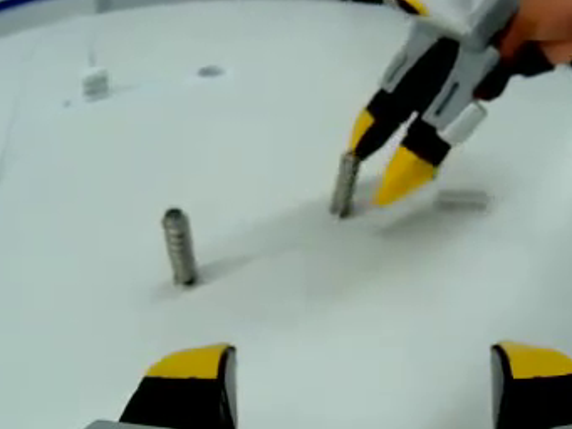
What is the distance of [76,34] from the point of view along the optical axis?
614 millimetres

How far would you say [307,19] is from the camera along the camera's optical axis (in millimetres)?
826

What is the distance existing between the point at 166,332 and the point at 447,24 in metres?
0.246

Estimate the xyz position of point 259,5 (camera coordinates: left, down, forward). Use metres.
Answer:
(0.102, -0.596, 0.906)

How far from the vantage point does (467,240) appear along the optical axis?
274 mm

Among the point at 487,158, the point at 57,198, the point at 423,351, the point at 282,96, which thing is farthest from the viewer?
the point at 282,96

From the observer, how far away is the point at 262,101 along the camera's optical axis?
427 mm

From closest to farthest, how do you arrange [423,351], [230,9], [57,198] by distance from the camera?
[423,351] → [57,198] → [230,9]

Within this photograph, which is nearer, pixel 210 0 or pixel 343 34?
pixel 343 34

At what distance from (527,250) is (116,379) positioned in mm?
334

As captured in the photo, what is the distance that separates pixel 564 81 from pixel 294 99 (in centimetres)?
105.3

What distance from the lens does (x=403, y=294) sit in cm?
23.2

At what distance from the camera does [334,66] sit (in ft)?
1.812

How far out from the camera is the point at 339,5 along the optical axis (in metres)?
1.065

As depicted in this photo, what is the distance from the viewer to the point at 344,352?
19.8 centimetres

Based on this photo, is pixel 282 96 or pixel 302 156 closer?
pixel 302 156

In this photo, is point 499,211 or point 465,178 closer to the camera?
point 499,211

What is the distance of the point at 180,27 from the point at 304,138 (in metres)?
0.497

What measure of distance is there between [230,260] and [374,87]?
0.384 m

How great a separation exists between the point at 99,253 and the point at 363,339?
0.189 meters

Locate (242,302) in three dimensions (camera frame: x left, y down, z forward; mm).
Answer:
(29, 55, 220)

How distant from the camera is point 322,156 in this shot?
0.347 meters

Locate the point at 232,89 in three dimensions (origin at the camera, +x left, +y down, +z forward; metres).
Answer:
(0.074, -0.160, 0.442)
